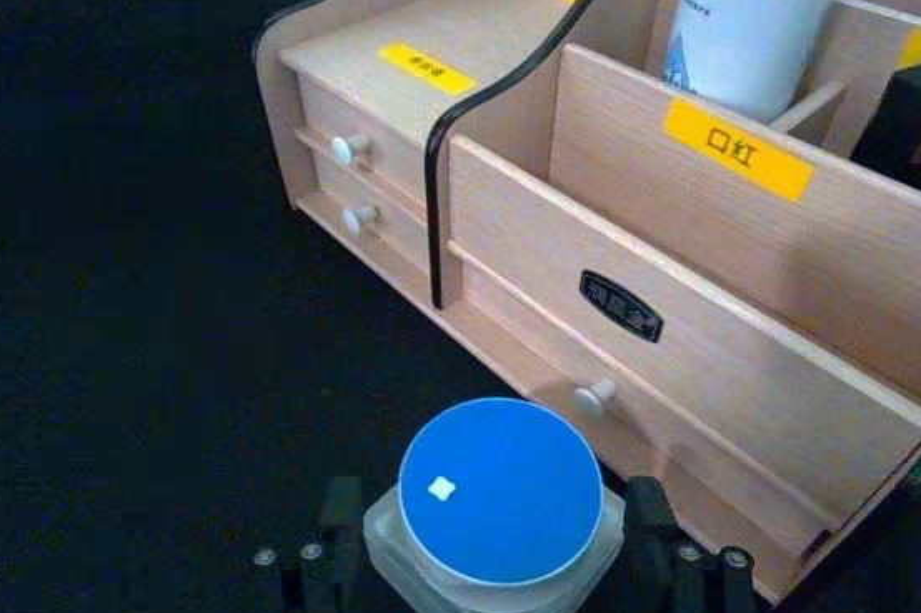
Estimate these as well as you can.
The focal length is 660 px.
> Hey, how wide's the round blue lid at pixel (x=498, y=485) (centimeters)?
Somewhere near 5.2 centimeters.
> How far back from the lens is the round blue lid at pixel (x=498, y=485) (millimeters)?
It's about 170 millimeters away.
